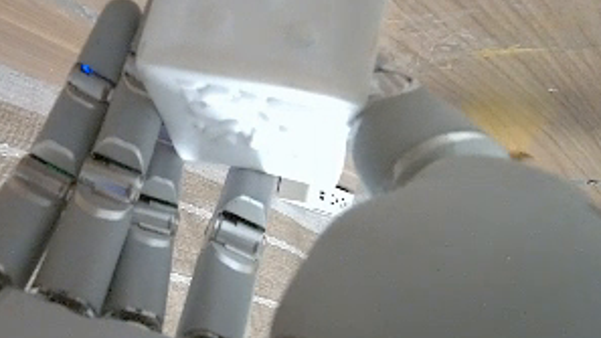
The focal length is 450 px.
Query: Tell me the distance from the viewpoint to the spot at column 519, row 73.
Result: 12.6 inches
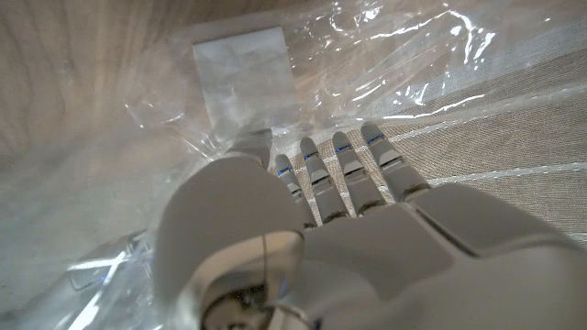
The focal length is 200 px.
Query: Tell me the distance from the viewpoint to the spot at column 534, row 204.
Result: 13.3 inches
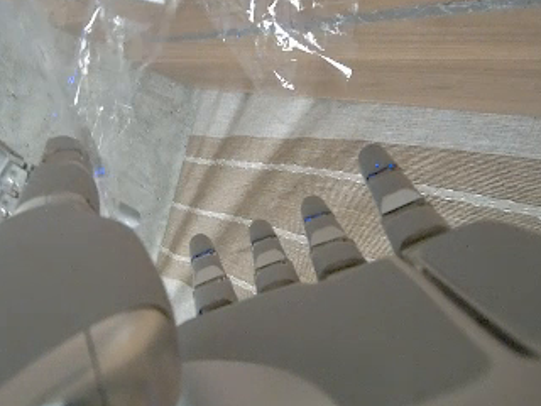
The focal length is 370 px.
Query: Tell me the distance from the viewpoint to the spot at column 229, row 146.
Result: 29.9 inches
